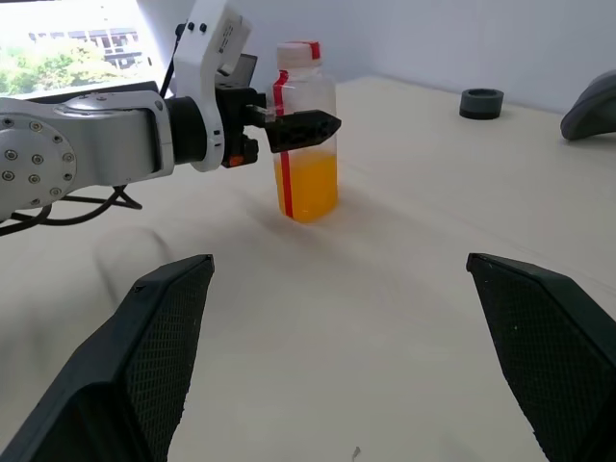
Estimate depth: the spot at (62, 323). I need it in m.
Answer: Roughly 0.283 m from the viewpoint.
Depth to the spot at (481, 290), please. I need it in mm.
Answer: Depth: 97 mm.
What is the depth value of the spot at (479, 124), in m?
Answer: The camera is 0.594 m from the spot at (479, 124).
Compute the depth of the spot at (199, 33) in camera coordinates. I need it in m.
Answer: Estimated at 0.273 m.
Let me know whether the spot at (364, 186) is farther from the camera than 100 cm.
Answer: No.
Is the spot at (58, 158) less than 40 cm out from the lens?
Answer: Yes.
